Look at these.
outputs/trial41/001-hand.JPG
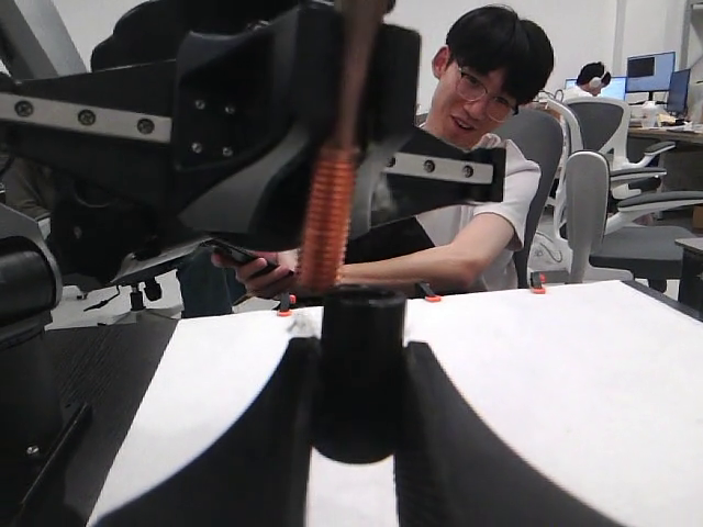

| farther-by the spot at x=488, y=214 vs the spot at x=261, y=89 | 29 inches |
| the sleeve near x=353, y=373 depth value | 4 inches |
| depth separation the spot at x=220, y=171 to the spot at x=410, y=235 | 30 inches |
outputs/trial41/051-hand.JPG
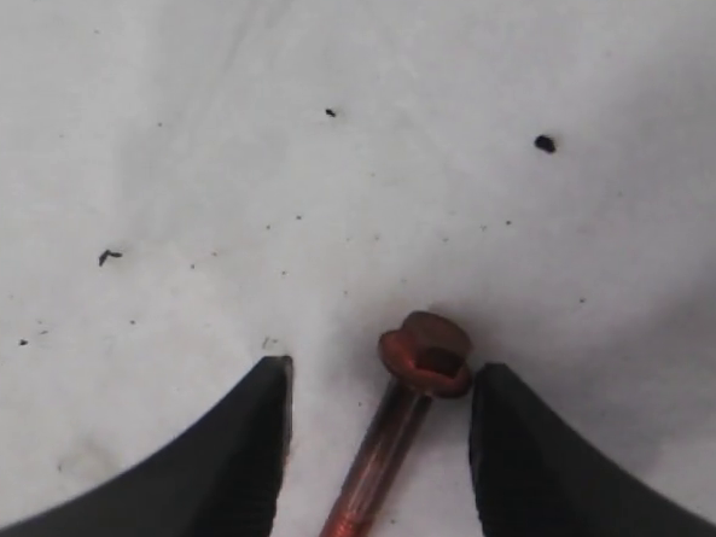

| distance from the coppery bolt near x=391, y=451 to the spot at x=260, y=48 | 4 inches |
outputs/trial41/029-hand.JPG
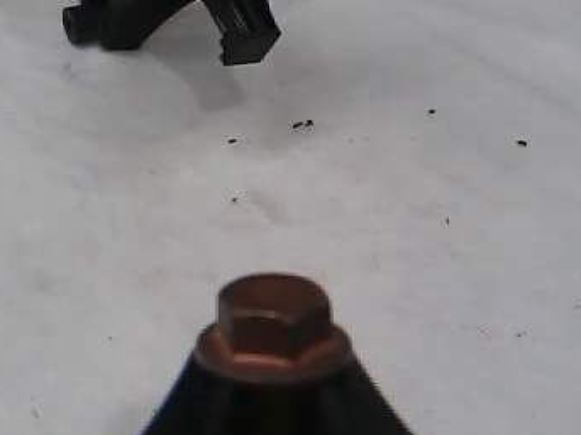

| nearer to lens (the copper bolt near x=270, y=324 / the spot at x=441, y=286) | The copper bolt near x=270, y=324 |
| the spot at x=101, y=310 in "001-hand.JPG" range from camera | 89 inches |
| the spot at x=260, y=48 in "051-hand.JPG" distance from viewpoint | 5 inches |
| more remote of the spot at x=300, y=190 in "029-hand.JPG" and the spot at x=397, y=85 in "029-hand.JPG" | The spot at x=397, y=85 in "029-hand.JPG" |
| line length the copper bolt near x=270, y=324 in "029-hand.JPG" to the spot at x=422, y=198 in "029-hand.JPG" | 10 inches |
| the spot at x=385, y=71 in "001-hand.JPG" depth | 4 inches |
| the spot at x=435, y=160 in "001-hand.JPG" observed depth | 7 inches |
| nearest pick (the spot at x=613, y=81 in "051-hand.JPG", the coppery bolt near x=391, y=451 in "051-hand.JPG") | The spot at x=613, y=81 in "051-hand.JPG" |
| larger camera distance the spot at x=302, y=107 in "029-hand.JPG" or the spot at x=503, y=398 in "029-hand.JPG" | The spot at x=302, y=107 in "029-hand.JPG" |
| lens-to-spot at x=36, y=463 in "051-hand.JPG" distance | 7 inches |
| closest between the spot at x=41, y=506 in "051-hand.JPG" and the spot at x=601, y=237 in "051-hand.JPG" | The spot at x=601, y=237 in "051-hand.JPG" |
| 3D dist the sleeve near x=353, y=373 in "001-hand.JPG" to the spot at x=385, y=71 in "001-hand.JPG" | 2 inches |
